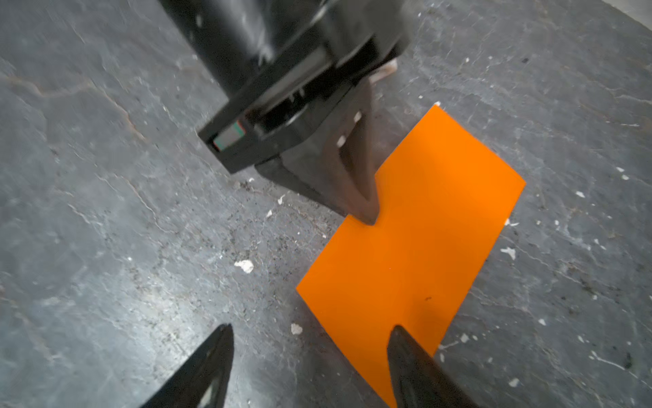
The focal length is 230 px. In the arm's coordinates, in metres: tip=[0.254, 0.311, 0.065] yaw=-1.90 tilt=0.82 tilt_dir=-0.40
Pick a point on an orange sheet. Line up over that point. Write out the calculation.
Orange sheet: pixel (395, 272)
Going straight down, the gripper lands at: (302, 320)
Gap right in the image ≈ 0.066 m
Gap up in the image ≈ 0.028 m
Image right, in the arm's axes = (cos(yaw), sin(yaw)) = (cos(-1.90), sin(-1.90)) = (-0.323, -0.946)
Image up, in the arm's axes = (-sin(yaw), cos(yaw)) = (0.946, -0.323)
Move = gap right · image right + gap up · image up = 0.066 · (-0.323, -0.946) + 0.028 · (0.946, -0.323) = (0.005, -0.071) m
New position = tip + move = (0.254, 0.311) + (0.005, -0.071) = (0.259, 0.240) m
Length of the move = √(0.005² + (-0.071)²) = 0.071 m
Lined up to begin with (within 0.02 m)? 0.071 ≥ 0.02, so no
